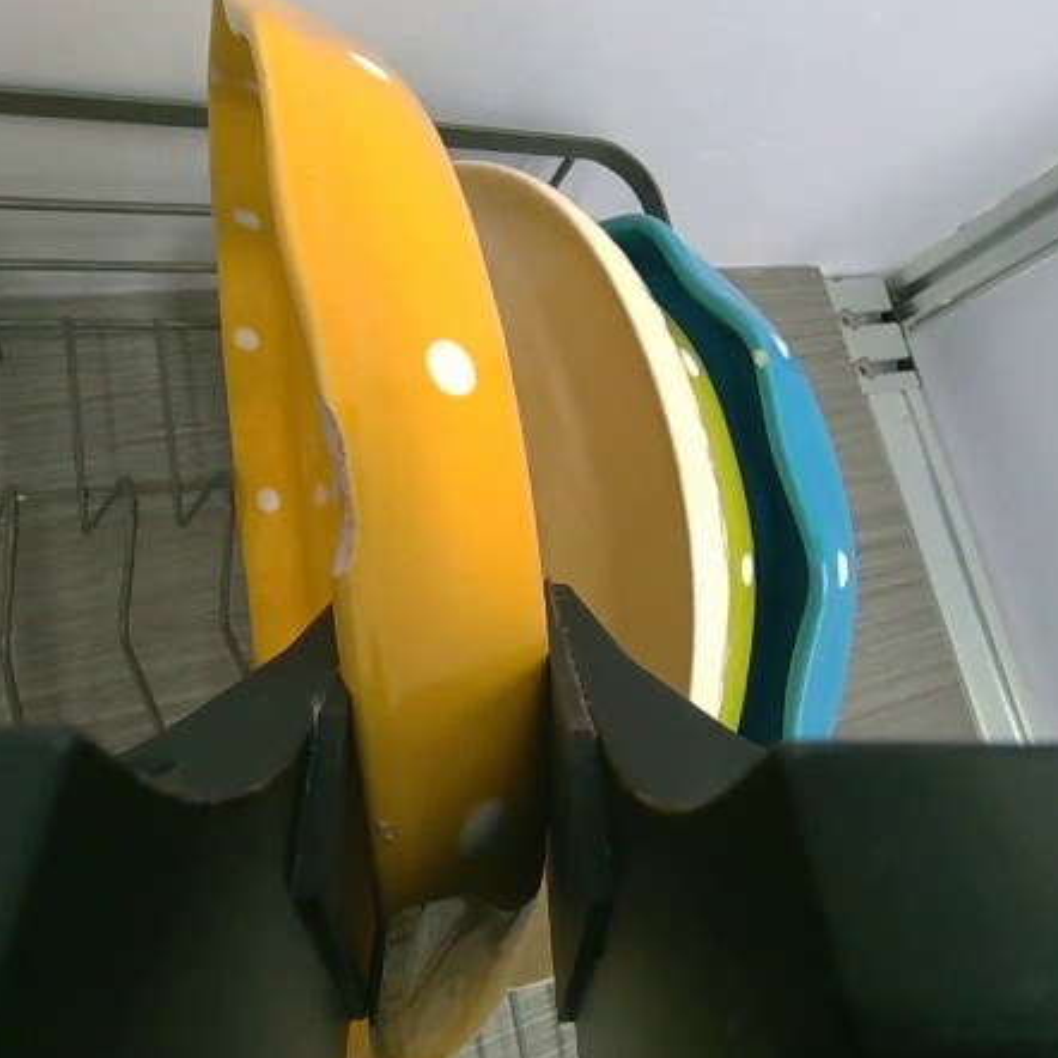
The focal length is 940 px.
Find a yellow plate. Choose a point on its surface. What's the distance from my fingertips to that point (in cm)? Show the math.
Where the fingertips would meet: at (464, 603), depth ≈ 14.9 cm
Yellow plate: at (379, 453), depth ≈ 9.5 cm
Forward = object depth - fingertip depth = 9.5 - 14.9 = -5.4 cm
Right of the fingertips ≈ -0.8 cm
Down from the fingertips ≈ -2.2 cm
Total distance = √(forward² + right² + down²) = √((-5.4)² + (-0.8)² + (-2.2)²) = 5.9 cm
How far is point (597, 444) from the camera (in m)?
0.177
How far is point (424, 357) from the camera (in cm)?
9.8
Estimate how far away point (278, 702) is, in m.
0.093
